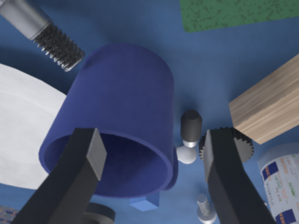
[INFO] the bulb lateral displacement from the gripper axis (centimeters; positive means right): 2.8
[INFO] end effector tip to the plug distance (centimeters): 10.3
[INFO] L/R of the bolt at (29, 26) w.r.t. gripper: left
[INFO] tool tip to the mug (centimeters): 2.9
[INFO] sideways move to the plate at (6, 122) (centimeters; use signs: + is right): -16.8
